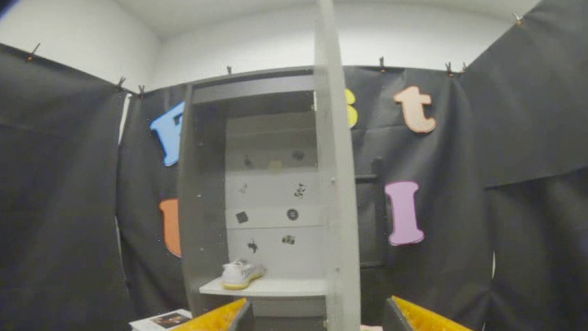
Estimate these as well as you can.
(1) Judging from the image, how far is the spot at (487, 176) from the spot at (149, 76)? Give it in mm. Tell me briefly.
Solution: From the spot at (487, 176) to the spot at (149, 76) it is 2151 mm.
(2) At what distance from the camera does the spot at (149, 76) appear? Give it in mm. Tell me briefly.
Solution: From the lens, the spot at (149, 76) is about 1584 mm away.
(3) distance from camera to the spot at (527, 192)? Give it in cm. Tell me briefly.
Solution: The spot at (527, 192) appears at a camera distance of 69.3 cm.
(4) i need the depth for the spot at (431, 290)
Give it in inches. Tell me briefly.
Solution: The spot at (431, 290) has a depth from the camera of 36.1 in.
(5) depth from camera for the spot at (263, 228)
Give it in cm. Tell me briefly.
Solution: The camera sees the spot at (263, 228) at a depth of 84.2 cm.
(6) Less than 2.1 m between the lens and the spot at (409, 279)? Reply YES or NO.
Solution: YES.
